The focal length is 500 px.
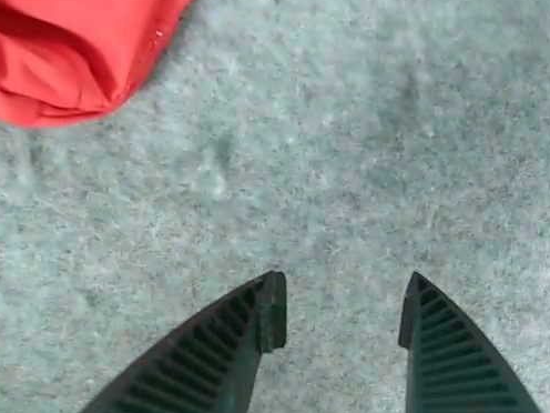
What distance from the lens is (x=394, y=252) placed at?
0.624ft

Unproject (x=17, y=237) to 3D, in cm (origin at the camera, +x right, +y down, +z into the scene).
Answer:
(-9.0, 1.1, 18.5)

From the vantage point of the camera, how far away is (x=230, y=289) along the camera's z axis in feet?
0.633

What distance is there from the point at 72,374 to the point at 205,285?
6.3cm

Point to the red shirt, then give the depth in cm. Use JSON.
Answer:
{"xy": [52, 27], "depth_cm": 14.5}

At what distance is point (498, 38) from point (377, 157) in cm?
5.8

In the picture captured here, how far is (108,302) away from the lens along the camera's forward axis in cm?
19.3

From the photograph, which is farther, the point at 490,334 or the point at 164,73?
the point at 490,334

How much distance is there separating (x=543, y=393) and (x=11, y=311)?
219 mm

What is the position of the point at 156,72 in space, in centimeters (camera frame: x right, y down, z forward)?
(-3.9, -4.4, 17.1)

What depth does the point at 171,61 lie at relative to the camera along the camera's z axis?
0.557ft

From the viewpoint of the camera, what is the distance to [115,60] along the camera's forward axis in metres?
0.150

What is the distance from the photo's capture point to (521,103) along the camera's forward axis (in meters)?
0.175

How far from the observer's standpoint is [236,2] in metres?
0.165

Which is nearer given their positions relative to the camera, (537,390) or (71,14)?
(71,14)

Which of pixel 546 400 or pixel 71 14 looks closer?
pixel 71 14

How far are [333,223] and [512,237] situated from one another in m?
0.072

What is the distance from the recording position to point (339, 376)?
0.205 meters
